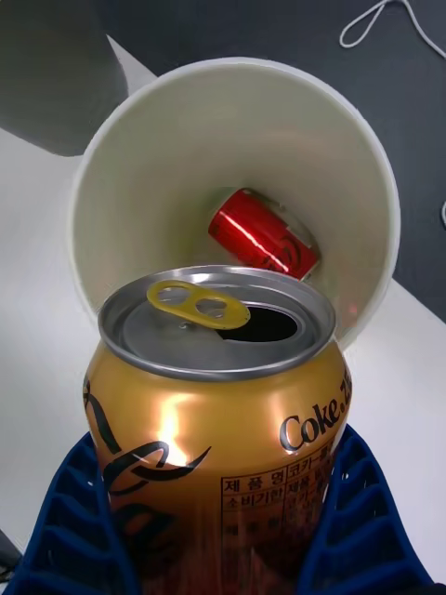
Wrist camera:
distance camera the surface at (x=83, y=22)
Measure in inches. Roughly 13.7 inches from the viewpoint.
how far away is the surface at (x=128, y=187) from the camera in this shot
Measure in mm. I'd say 283 millimeters.
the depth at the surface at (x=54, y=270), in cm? Estimated at 50.6 centimeters.
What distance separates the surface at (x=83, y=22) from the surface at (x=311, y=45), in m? Approximately 0.993 meters.
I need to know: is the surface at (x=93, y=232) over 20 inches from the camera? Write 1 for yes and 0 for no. 0
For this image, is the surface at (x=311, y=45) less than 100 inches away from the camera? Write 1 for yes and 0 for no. 1
